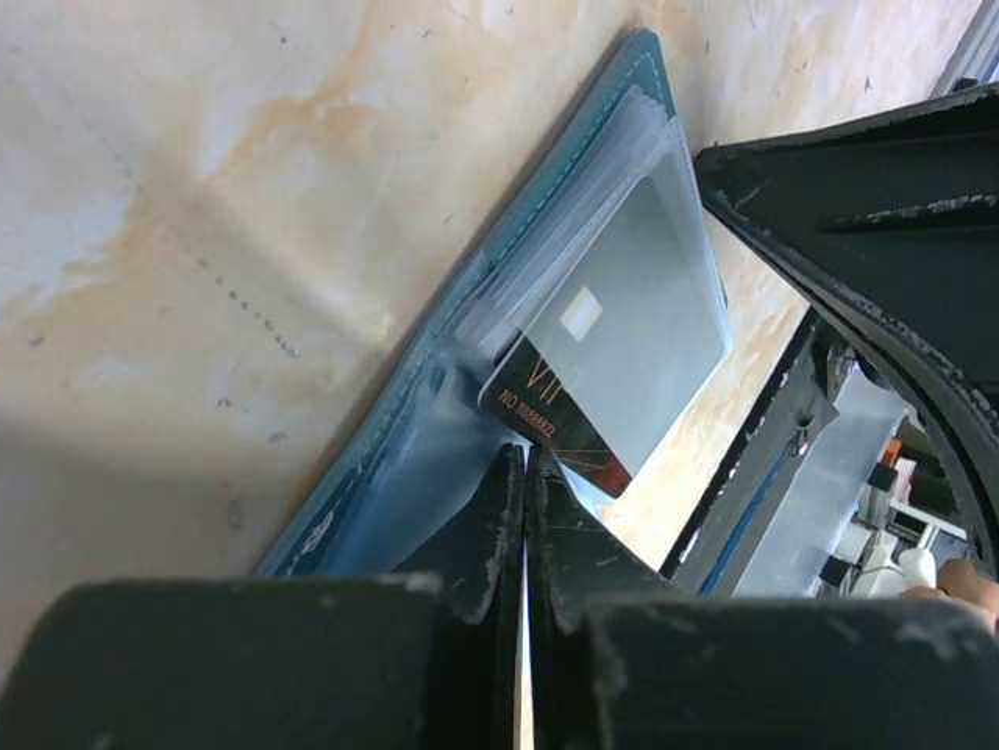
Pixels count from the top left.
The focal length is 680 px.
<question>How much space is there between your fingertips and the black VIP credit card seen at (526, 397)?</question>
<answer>20 millimeters.</answer>
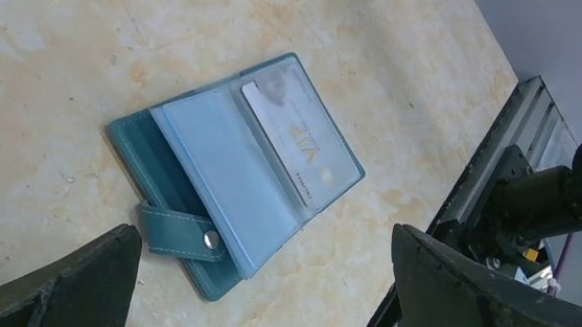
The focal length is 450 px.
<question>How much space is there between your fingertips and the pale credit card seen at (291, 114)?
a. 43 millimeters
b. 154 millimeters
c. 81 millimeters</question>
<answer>b</answer>
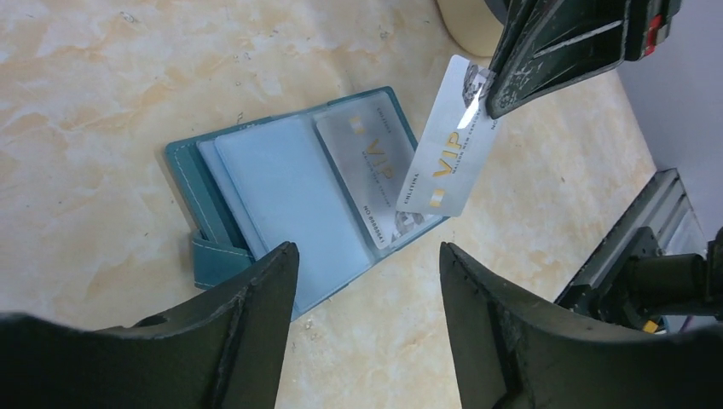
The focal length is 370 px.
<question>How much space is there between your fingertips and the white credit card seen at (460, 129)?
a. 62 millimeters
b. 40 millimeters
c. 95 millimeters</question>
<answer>c</answer>
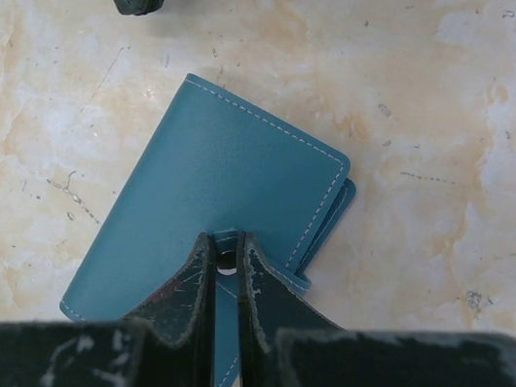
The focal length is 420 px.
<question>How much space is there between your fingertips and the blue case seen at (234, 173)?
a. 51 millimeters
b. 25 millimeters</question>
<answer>b</answer>
